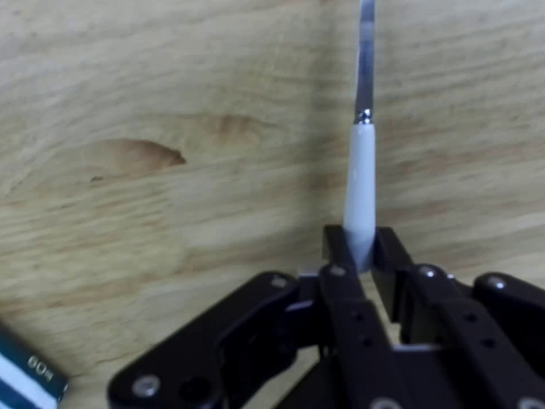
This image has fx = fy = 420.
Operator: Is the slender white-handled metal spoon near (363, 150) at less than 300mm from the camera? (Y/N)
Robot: Y.
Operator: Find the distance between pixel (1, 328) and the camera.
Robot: Depth: 201mm.
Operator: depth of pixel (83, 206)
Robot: 180mm from the camera.
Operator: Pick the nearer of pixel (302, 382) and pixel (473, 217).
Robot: Pretty sure it's pixel (302, 382).
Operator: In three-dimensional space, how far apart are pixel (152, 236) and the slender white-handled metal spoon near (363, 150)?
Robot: That's roughly 98mm.
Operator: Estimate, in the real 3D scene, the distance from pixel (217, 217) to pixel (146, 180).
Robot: Looks like 33mm.
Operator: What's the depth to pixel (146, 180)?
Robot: The depth is 175mm.
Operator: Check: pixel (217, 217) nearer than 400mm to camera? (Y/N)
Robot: Y.
